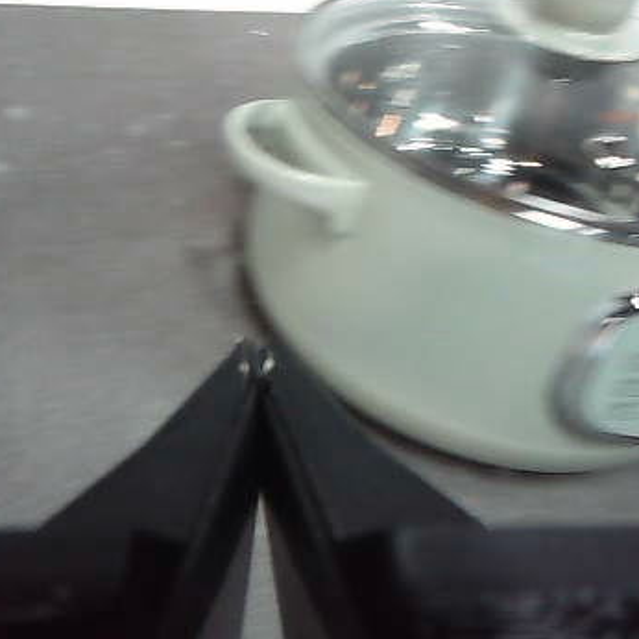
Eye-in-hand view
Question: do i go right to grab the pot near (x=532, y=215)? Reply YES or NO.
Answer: YES

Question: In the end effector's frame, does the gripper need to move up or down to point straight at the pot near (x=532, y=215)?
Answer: down

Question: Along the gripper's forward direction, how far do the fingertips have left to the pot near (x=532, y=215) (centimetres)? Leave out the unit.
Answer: 15.1

